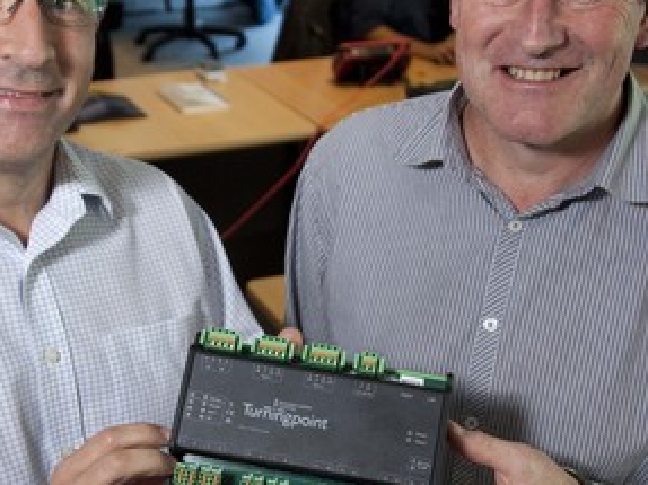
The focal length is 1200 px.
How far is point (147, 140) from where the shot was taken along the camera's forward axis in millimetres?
3609

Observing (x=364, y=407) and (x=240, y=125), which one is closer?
(x=364, y=407)

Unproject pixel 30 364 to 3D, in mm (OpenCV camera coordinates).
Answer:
(-314, 130, 1270)

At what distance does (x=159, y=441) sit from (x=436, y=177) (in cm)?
51

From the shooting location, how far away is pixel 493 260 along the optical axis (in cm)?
140

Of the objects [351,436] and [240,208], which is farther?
[240,208]

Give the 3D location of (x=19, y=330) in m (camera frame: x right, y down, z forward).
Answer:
(-0.33, 0.09, 1.27)

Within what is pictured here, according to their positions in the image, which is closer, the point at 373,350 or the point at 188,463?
the point at 188,463

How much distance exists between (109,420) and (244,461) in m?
0.22

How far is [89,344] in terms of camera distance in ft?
4.31

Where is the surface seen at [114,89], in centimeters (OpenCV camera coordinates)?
(-71, -52, 403)

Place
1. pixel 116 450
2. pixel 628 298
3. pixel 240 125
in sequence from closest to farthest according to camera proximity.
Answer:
pixel 116 450 → pixel 628 298 → pixel 240 125

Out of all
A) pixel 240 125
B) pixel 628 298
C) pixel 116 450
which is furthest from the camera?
pixel 240 125

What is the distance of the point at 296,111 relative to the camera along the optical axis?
3933 millimetres

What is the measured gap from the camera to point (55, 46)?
47.6 inches

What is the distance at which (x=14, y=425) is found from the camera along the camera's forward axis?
124 cm

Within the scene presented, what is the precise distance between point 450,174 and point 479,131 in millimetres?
63

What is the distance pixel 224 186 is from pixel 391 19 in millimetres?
958

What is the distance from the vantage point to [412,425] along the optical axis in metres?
1.20

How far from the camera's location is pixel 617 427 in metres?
1.35

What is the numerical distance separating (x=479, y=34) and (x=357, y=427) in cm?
44

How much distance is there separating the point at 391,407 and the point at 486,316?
8.9 inches

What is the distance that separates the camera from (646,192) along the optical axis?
135cm
